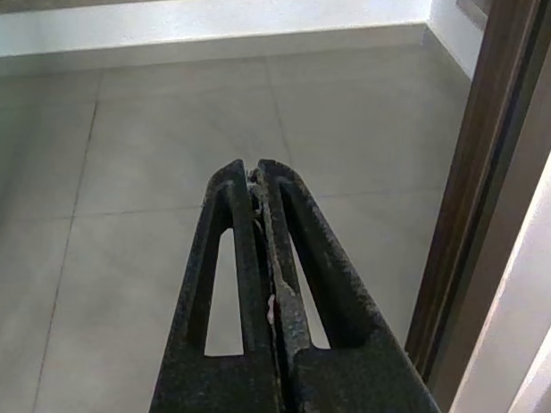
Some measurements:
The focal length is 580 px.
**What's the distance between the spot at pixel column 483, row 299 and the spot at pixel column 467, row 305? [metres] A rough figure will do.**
~0.03 m

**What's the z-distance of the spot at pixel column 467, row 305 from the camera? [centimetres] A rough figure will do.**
It's 59 cm away.

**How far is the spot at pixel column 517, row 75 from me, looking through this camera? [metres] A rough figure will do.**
Roughly 0.46 m.

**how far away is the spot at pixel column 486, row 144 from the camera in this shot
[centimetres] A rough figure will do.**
Approximately 51 cm.

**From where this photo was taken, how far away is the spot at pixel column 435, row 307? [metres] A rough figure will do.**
Its depth is about 0.67 m.

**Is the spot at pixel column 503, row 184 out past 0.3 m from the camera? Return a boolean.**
true

